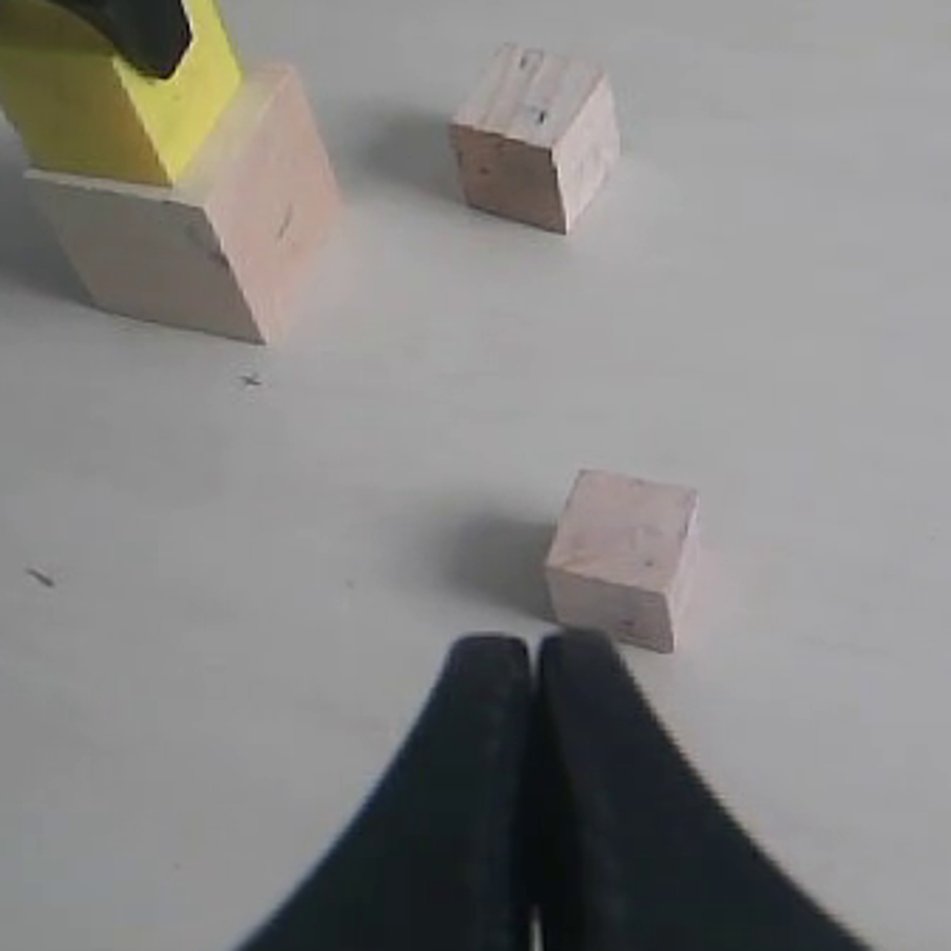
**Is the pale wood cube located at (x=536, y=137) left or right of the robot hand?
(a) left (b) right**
b

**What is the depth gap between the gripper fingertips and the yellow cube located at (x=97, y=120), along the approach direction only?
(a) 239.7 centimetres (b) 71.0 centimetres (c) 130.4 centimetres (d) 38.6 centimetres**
d

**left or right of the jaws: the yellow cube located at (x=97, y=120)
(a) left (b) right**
a

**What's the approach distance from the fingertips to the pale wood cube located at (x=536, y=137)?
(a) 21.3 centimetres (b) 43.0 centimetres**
b

